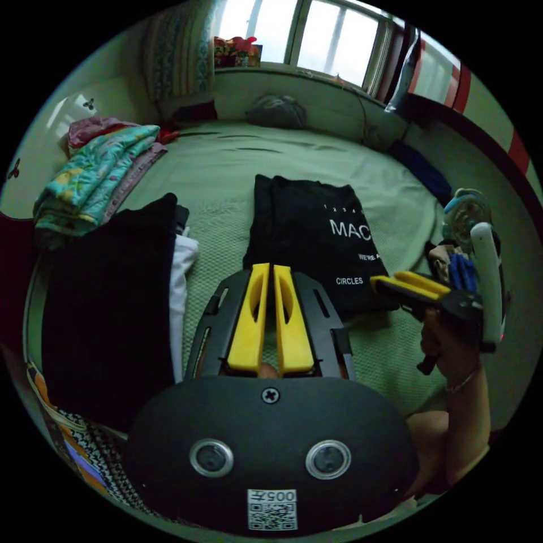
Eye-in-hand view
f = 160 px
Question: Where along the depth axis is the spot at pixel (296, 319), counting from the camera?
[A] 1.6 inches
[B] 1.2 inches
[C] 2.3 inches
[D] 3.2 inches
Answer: [D] 3.2 inches

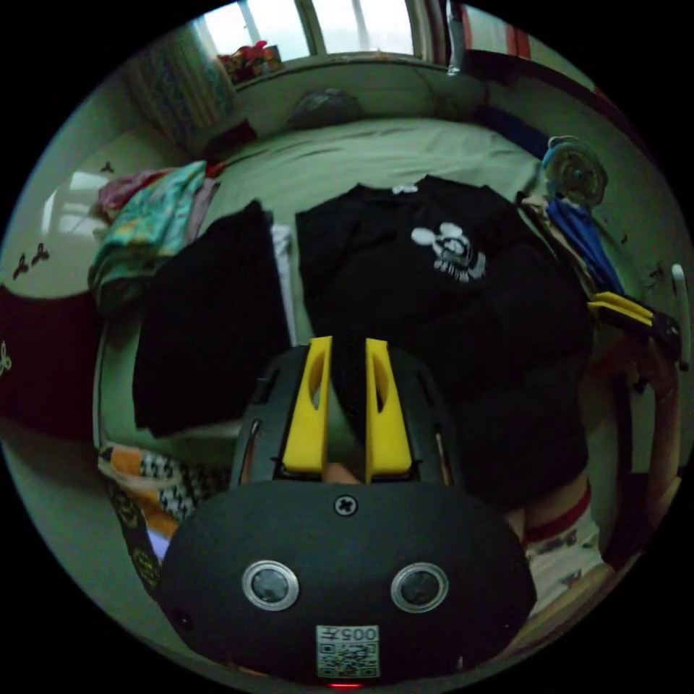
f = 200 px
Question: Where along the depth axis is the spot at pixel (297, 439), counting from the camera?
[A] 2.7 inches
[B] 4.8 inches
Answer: [A] 2.7 inches

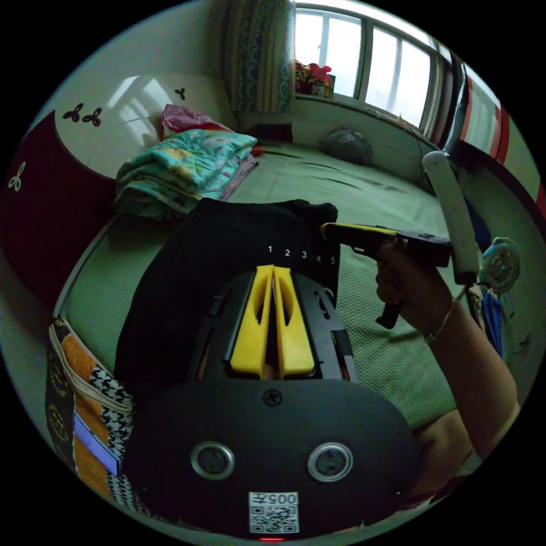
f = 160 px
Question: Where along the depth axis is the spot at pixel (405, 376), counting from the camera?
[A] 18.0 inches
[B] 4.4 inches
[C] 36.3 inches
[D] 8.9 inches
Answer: [D] 8.9 inches

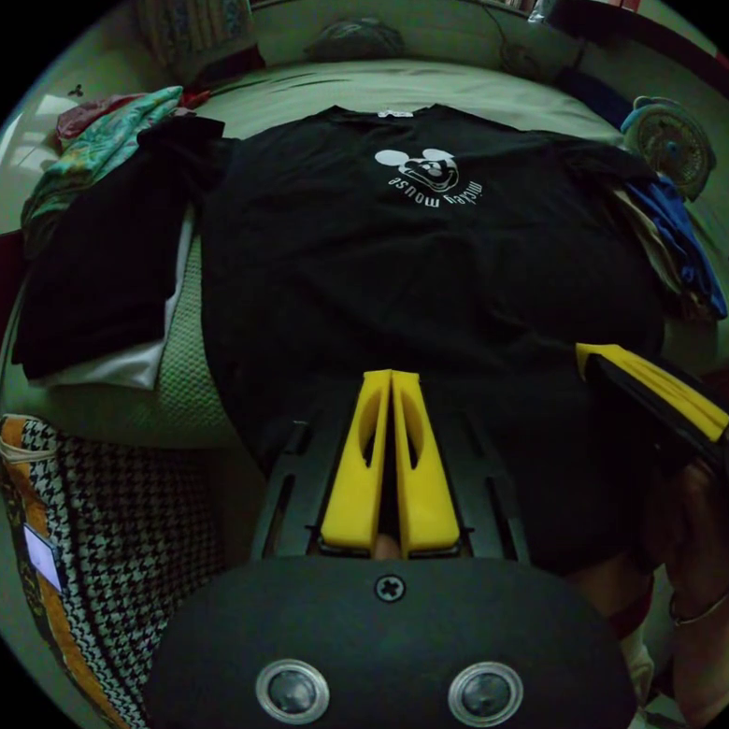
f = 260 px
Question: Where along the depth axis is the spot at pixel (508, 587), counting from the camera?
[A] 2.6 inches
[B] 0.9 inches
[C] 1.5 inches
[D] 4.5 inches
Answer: [C] 1.5 inches

